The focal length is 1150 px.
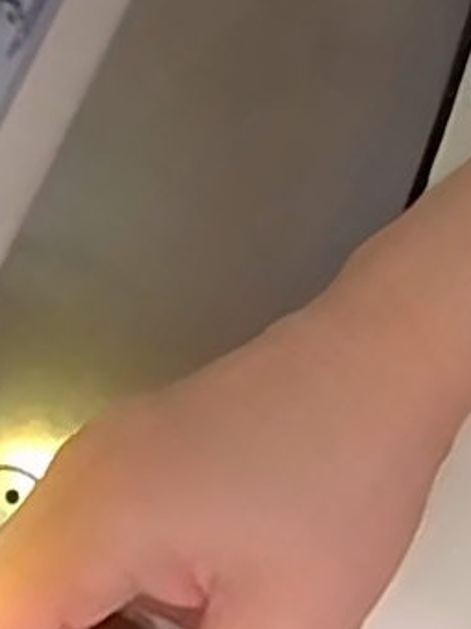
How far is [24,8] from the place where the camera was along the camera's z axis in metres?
0.124

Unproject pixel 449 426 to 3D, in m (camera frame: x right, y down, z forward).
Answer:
(0.046, 0.024, 0.247)

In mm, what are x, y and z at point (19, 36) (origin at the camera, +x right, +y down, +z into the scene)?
(-24, -31, 125)

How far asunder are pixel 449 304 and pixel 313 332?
1.20 inches

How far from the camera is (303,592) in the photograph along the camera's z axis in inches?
9.19

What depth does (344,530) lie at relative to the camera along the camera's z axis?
0.237 m

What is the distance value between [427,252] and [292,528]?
66mm

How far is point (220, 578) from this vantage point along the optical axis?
236mm

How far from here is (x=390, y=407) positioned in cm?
24.4

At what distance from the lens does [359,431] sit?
0.793 ft

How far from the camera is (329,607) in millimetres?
234

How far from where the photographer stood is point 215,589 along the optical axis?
0.237 m

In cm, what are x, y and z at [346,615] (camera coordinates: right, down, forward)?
(2.3, 6.0, 23.5)

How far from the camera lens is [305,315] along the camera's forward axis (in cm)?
25.4
